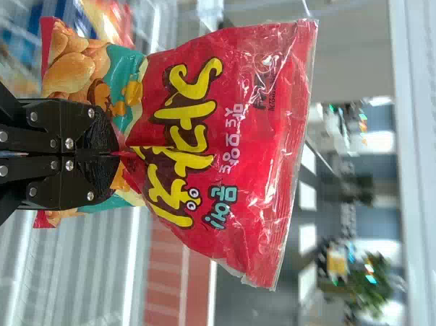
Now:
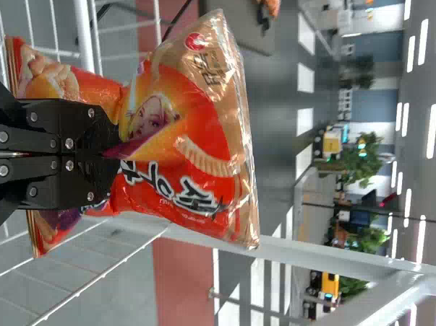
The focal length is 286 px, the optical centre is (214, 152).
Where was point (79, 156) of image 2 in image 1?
on the gripper
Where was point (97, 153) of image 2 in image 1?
on the gripper
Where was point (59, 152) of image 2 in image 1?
on the gripper
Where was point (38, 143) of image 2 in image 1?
on the gripper
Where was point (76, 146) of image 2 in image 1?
on the gripper
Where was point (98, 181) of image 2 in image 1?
on the gripper
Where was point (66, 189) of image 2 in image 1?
on the gripper
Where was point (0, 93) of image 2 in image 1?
on the gripper
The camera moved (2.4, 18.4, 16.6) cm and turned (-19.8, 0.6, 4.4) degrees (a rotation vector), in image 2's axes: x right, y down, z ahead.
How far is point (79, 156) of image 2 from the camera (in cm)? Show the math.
Same point in image 1: it moves with the camera, so can't triangulate
Depth by eye ≈ 14.4 cm
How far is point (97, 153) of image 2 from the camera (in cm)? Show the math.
Same point in image 1: it moves with the camera, so can't triangulate
Depth by eye ≈ 15.7 cm
